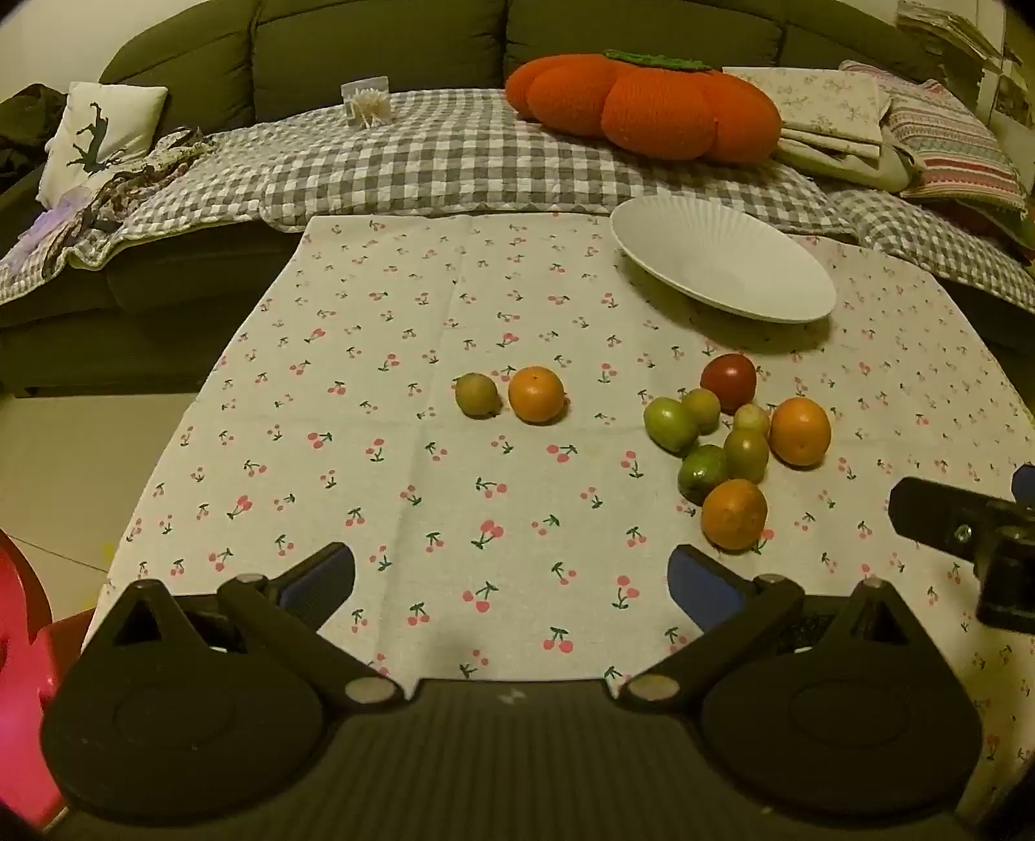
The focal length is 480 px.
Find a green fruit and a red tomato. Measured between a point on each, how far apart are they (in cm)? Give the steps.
Green fruit: at (477, 395), depth ≈ 29.6 cm
Red tomato: at (728, 380), depth ≈ 28.9 cm
Gap across the image ≈ 16.1 cm
Depth gap = 29.6 - 28.9 = 0.7 cm
Total distance = √(gap across the image² + depth gap²) = √(16.1² + 0.7²) = 16.1 cm
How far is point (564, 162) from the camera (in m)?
0.478
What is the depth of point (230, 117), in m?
0.801
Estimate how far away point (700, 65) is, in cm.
46.7
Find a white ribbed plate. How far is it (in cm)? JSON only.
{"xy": [764, 227], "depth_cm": 42.2}
